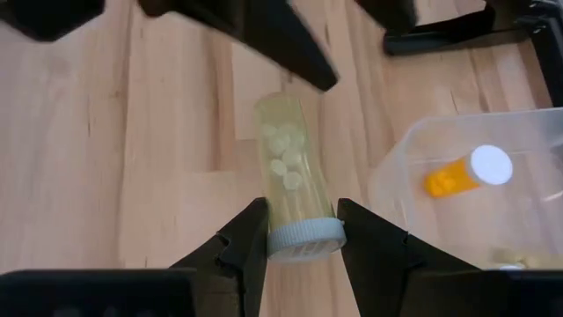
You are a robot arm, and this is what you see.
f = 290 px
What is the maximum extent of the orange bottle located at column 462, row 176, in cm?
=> 6.3
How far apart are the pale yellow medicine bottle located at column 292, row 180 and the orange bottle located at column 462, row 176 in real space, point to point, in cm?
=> 14.5
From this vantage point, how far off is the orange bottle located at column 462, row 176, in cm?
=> 18.8
